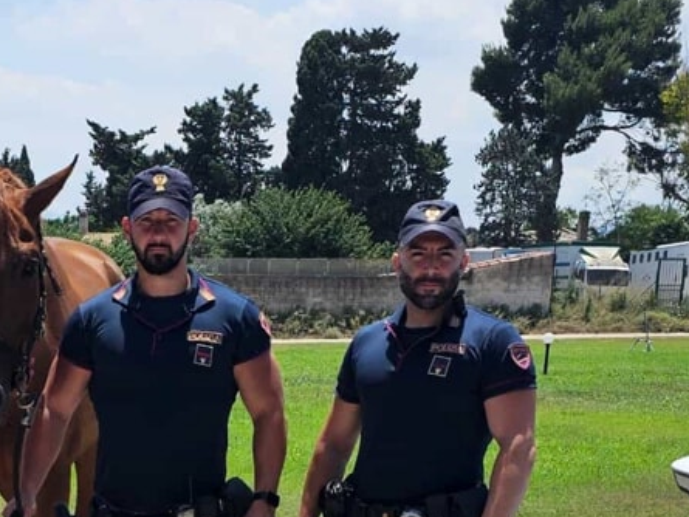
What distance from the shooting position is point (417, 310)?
4.49 metres

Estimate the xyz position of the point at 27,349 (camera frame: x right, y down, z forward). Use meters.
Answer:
(-1.17, 0.34, 5.34)

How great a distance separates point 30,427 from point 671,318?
156ft

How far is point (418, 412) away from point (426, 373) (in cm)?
12

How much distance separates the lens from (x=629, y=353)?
38.0 meters

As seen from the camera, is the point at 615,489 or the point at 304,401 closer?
the point at 615,489

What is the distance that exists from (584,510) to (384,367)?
324 inches

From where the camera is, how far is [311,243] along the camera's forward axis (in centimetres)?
5586

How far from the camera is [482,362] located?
173 inches

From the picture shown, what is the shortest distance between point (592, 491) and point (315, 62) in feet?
211

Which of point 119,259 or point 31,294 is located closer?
point 31,294

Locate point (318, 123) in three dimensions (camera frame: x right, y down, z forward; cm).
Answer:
(-135, -706, 7592)

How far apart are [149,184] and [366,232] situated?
173ft

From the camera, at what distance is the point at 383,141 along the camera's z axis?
7620cm

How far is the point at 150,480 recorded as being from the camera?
4.49 metres

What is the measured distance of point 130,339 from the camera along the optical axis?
14.9ft

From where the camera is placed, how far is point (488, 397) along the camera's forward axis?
438 cm

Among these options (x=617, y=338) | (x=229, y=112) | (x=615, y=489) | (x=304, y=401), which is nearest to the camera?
(x=615, y=489)

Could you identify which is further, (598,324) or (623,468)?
(598,324)

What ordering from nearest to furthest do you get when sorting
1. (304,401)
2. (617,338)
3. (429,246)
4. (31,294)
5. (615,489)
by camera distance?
1. (429,246)
2. (31,294)
3. (615,489)
4. (304,401)
5. (617,338)

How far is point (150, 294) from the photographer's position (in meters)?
4.63

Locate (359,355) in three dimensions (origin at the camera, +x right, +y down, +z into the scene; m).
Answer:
(0.05, 0.31, 4.53)

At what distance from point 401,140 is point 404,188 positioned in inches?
101
